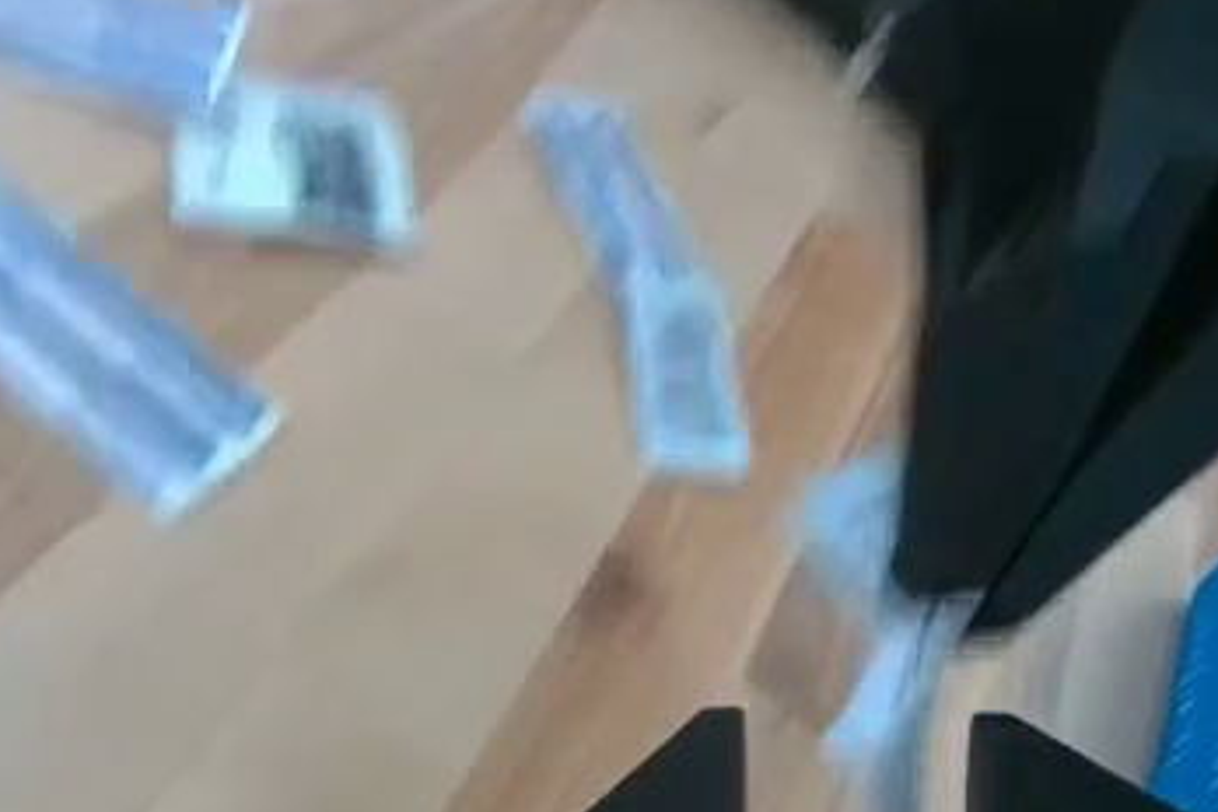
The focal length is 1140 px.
Planning a pinch grasp on the small packet at 295,166: how wide is it?
A. 0.03 meters
B. 0.06 meters
Answer:
B. 0.06 meters
